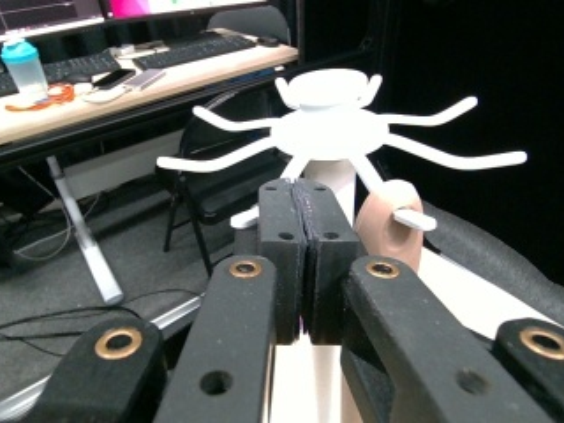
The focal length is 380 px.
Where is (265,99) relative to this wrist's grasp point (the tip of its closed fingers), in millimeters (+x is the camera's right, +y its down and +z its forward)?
(-55, -338, 1015)

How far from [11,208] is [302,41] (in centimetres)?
159.9

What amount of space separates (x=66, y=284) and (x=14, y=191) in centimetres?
60.8

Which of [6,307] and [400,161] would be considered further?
[400,161]

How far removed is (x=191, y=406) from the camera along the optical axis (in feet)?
0.153

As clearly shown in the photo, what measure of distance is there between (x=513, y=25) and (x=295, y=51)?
2.265ft

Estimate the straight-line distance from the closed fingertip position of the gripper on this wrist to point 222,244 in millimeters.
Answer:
1610

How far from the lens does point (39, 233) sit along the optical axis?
176.9 centimetres

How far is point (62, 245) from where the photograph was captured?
169.5 centimetres

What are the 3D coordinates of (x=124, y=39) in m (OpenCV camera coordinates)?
(-0.635, -0.691, 1.505)

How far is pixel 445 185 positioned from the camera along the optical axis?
5.311 feet

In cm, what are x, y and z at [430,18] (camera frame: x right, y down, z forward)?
(50.5, -65.7, 131.7)

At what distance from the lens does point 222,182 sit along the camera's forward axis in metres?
1.294

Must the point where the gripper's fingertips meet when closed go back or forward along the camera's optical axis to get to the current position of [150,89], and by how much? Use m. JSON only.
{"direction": "forward", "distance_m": 1.001}

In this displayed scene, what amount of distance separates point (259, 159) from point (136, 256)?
2.309ft

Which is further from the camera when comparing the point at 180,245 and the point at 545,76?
the point at 180,245

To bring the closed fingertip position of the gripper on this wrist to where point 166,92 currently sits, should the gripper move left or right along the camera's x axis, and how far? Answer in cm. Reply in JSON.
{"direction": "left", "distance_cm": 35.3}

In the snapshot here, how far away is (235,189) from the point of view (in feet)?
4.140

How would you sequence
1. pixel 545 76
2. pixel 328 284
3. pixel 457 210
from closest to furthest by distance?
pixel 328 284 → pixel 545 76 → pixel 457 210

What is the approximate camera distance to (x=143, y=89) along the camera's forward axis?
3.649 ft

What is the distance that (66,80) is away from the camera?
46.03 inches

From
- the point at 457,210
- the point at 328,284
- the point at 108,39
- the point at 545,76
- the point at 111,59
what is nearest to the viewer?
the point at 328,284

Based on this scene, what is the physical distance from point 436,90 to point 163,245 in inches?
50.37

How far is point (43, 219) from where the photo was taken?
1.860 m

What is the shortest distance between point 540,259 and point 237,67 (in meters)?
1.277

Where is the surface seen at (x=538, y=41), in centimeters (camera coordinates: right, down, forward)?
(72.7, -48.3, 111.1)
